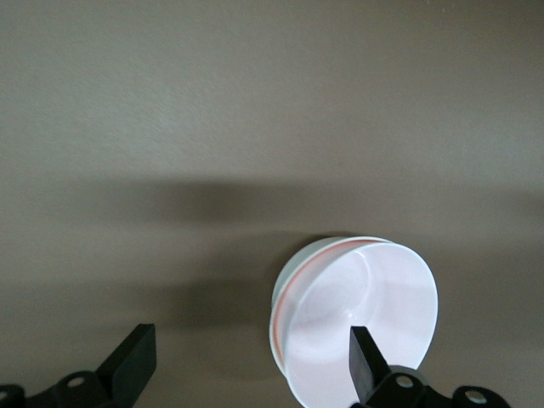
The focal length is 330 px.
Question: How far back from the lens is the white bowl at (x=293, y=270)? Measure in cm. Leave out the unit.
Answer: 22.0

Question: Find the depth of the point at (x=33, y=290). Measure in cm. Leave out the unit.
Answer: 21.0

